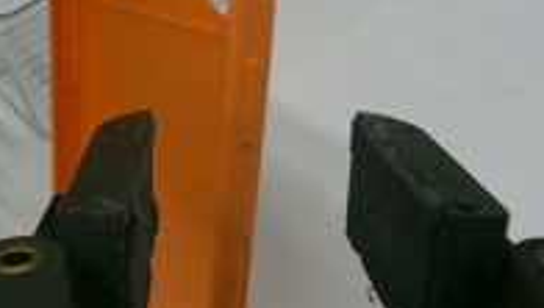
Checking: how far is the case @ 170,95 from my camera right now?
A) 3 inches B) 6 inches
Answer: B
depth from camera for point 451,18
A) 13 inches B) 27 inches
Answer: A
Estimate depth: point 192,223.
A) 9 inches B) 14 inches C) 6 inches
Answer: C
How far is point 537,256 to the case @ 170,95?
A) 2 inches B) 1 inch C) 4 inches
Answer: C
